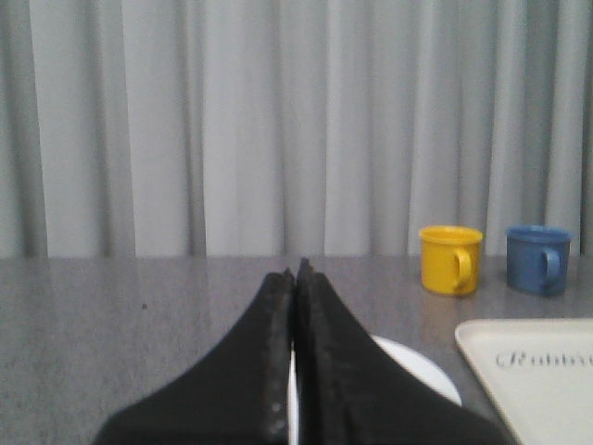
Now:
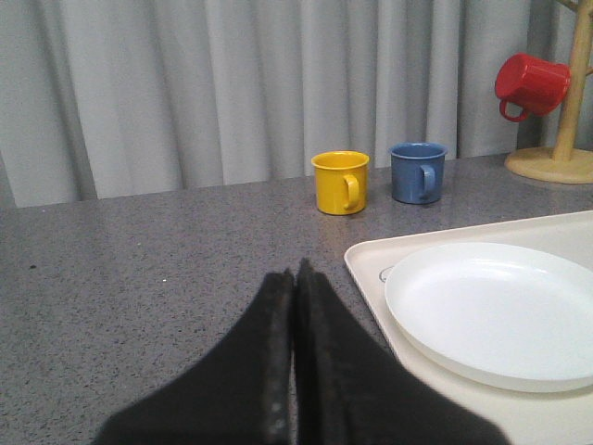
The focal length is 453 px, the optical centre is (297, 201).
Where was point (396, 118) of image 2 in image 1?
[511, 203]
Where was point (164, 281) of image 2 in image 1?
hidden
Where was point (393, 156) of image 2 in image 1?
[509, 238]
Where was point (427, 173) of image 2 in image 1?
[550, 259]
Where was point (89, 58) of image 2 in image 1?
[219, 130]
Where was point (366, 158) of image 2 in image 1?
[479, 235]
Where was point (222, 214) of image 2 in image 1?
hidden
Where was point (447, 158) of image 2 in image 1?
[572, 250]
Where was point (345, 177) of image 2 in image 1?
[455, 252]
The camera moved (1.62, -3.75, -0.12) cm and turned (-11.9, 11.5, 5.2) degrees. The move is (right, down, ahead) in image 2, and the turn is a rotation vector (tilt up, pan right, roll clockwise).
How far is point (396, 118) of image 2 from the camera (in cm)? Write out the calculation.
Same point in image 1: (511, 203)
Lens distortion: small
Without the rotation = (511, 203) rotated by (11.9, -11.5, -5.2) degrees = (407, 96)
Disparity in y = 96 - 118 = -22 px
Pixels from centre = 96 - 201 = -105 px
Depth = (focal length * move down - pixels from centre * move ahead) / disparity = (453 * (-3.75) - (-105) * (-0.12)) / (-22) = (-1698.75 - 12.6) / (-22) = -1711.35 / (-22) = 77.8 cm
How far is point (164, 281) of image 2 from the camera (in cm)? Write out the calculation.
Same point in image 1: hidden, so can't triangulate
Depth: about 47.7 cm
